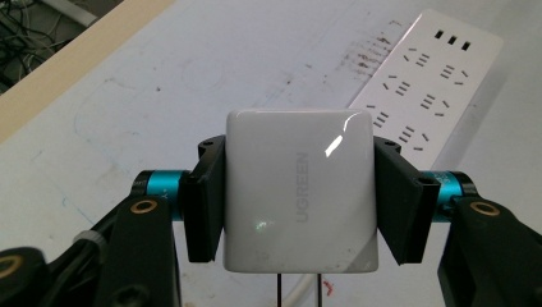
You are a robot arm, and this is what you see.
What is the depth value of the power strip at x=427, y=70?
Roughly 26.7 cm from the viewpoint.

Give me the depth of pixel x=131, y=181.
27.2 cm from the camera.

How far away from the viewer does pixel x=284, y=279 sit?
It's about 22.7 cm away.

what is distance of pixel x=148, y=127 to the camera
Approximately 29.6 cm.

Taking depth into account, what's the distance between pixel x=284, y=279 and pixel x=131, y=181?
Best guess: 17.3 cm.

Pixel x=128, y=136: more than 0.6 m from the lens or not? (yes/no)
No

